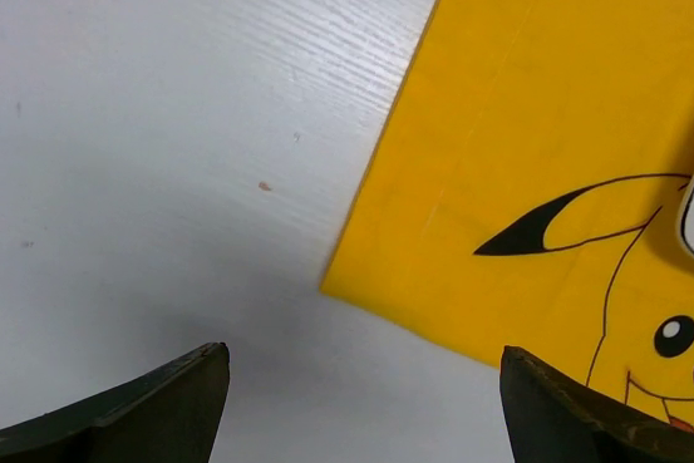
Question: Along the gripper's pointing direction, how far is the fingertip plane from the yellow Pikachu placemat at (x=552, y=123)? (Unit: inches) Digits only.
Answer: 6.2

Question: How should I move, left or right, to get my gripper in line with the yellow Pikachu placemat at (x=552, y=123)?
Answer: right

